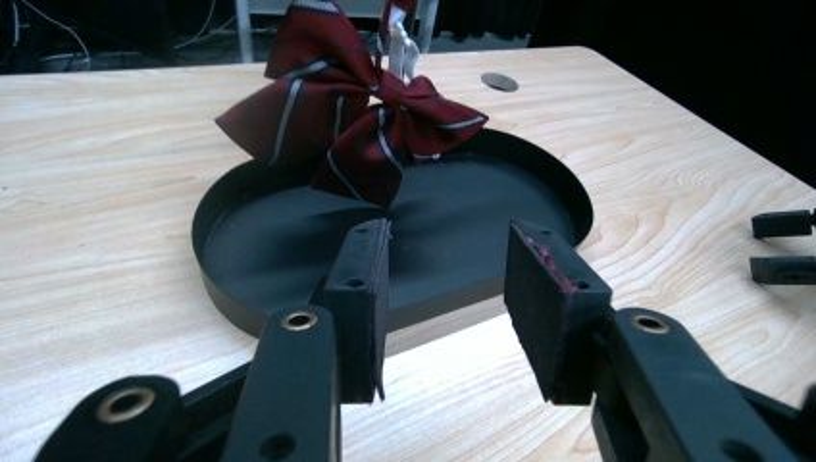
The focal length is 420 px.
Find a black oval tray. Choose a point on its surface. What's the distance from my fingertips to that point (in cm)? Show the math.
Where the fingertips would meet: pixel (443, 259), depth ≈ 11.4 cm
Black oval tray: pixel (270, 226), depth ≈ 29.7 cm
Forward = object depth - fingertip depth = 29.7 - 11.4 = 18.3 cm
Right of the fingertips ≈ -10.8 cm
Down from the fingertips ≈ -1.1 cm
Distance = √(forward² + right² + down²) = √(18.3² + (-10.8)² + (-1.1)²) = 21.3 cm
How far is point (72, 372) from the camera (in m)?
0.210
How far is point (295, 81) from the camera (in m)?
0.230
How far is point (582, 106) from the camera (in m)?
0.526
